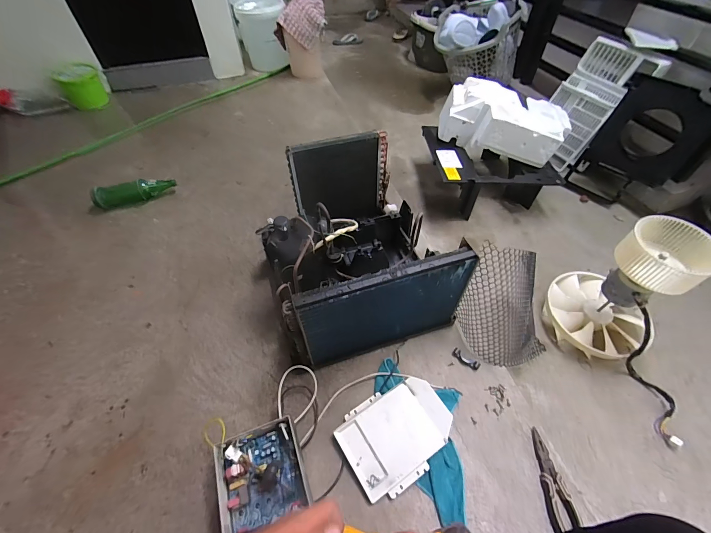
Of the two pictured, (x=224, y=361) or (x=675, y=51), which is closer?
(x=224, y=361)

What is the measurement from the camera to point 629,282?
809 millimetres

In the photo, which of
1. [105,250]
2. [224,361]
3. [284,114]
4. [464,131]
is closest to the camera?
[224,361]

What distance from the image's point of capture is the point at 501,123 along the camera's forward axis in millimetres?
1146

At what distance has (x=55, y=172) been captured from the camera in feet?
5.135

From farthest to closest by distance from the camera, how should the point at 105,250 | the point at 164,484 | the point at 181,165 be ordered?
the point at 181,165 > the point at 105,250 > the point at 164,484

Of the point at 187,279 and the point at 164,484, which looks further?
the point at 187,279

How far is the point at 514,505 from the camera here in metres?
0.651

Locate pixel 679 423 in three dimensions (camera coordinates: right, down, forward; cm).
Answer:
(79.9, 38.6, 79.9)

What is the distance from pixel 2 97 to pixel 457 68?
8.085 feet

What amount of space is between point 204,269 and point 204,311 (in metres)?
0.156

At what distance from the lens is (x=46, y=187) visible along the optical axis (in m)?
1.549

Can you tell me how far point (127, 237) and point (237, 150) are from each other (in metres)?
0.606

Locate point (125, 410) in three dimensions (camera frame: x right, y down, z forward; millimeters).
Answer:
(-549, 343, 771)

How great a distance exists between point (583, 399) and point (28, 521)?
128.2 centimetres

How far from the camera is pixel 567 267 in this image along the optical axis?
1.128m

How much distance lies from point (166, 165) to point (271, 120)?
54.3cm

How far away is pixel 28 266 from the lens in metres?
1.036

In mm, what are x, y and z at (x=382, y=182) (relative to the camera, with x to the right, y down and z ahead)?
(89, -278, 1072)

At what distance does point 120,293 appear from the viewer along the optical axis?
98.2 cm

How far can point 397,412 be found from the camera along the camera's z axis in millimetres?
731

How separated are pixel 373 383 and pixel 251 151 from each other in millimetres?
1157
